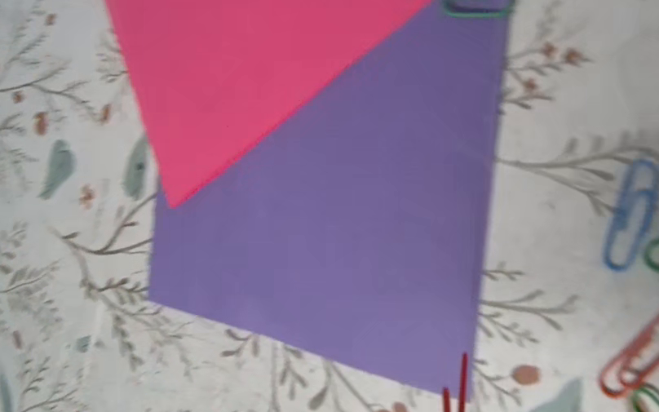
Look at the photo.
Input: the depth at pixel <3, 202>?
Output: Approximately 332 millimeters
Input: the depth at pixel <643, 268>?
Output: Approximately 127 millimeters
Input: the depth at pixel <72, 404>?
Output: Approximately 296 millimeters
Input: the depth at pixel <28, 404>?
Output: Approximately 321 millimeters
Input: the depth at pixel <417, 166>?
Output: Approximately 170 millimeters
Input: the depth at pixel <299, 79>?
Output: Approximately 200 millimeters
